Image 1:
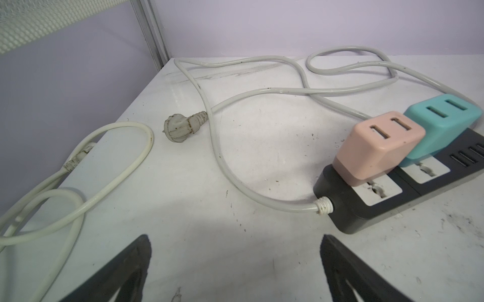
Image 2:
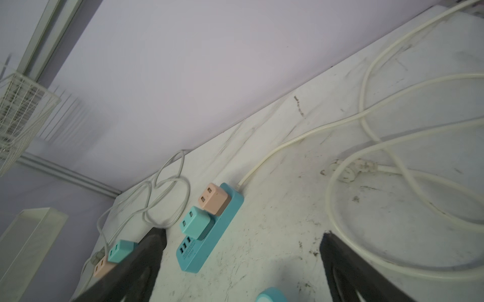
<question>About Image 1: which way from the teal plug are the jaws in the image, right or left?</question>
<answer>Left</answer>
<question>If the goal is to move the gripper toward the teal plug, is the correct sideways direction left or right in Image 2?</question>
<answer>Left</answer>
